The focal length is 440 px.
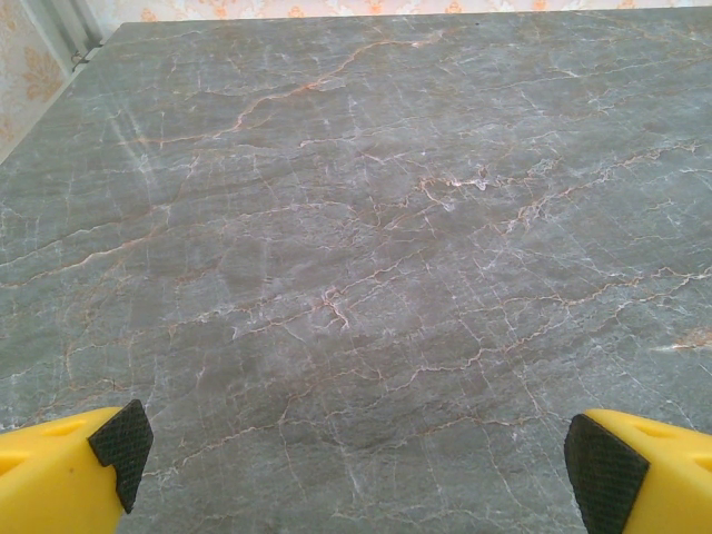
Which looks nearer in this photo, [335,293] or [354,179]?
[335,293]

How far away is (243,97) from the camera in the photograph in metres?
0.31

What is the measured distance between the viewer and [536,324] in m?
0.19

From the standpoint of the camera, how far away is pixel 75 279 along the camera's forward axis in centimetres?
21.6

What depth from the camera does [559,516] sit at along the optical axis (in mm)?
143

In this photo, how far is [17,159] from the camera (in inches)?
11.03

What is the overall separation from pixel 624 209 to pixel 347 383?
0.553 feet

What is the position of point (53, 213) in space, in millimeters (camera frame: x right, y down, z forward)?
(-169, -31, 247)

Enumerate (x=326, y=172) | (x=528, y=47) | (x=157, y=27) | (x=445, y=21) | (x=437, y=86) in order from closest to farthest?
(x=326, y=172) → (x=437, y=86) → (x=528, y=47) → (x=445, y=21) → (x=157, y=27)

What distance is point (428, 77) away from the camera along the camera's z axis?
0.31 metres

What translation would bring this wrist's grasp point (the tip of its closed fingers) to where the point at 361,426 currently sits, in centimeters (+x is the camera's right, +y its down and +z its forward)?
(0.3, 2.5, 7.1)

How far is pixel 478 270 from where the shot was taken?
205 millimetres

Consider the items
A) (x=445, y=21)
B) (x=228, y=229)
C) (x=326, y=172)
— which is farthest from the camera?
(x=445, y=21)

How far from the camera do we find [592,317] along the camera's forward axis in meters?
0.19

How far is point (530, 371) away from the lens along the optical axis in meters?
0.17

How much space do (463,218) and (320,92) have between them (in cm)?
14.9

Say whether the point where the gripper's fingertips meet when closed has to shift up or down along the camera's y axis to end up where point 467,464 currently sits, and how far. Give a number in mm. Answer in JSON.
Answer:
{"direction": "down", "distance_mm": 35}

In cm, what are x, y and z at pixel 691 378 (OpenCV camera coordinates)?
(13.2, 4.3, 16.8)

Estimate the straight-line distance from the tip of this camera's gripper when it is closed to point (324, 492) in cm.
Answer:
7.3

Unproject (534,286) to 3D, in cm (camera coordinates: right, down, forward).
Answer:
(8.3, 0.8, 19.8)

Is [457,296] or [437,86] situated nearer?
[457,296]

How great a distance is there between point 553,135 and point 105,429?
0.27 metres

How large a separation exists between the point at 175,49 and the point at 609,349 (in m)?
0.38

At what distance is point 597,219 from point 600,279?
0.04m

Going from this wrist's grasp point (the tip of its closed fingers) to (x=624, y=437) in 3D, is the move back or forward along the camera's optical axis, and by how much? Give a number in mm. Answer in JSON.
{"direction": "back", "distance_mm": 17}

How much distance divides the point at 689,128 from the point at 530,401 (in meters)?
0.21
